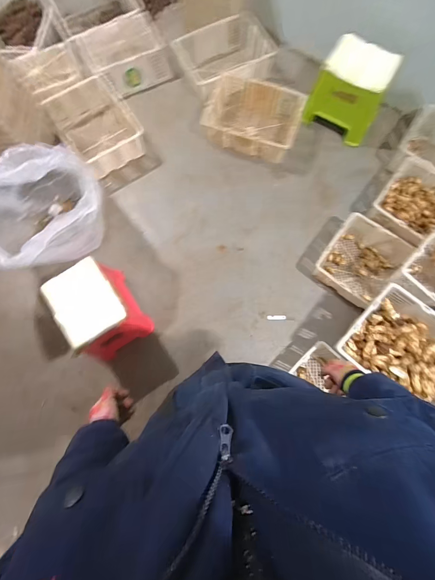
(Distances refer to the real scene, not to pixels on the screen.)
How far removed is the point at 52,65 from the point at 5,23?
1.533 feet

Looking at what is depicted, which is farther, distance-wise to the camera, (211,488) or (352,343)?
(352,343)

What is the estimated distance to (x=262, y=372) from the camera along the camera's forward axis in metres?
0.479

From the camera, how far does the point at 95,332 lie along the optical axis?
1.017 metres

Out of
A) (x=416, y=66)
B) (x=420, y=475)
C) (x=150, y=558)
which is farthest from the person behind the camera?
(x=416, y=66)

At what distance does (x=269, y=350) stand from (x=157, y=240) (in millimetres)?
766

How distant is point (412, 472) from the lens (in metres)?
0.170

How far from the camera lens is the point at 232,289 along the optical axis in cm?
134.1

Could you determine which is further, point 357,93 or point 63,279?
point 357,93

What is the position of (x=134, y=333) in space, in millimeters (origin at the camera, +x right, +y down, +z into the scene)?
(-371, 192, 1224)

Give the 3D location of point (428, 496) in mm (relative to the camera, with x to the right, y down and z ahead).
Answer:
(122, 119, 158)

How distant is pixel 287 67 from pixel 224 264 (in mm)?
1294

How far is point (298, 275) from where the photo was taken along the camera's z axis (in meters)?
1.302

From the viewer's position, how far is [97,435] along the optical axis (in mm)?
518

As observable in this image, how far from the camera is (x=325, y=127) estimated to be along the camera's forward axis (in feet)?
4.723

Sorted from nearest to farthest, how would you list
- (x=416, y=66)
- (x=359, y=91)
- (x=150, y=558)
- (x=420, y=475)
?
(x=150, y=558)
(x=420, y=475)
(x=359, y=91)
(x=416, y=66)

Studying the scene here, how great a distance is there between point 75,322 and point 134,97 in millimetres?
1302

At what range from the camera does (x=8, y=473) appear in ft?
3.675

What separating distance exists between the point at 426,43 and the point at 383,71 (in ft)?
1.819

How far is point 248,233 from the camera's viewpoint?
1.385 metres

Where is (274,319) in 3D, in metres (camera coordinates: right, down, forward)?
(0.270, 0.139, 1.303)

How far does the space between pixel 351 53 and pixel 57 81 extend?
150.2cm

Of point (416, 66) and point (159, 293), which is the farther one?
point (416, 66)
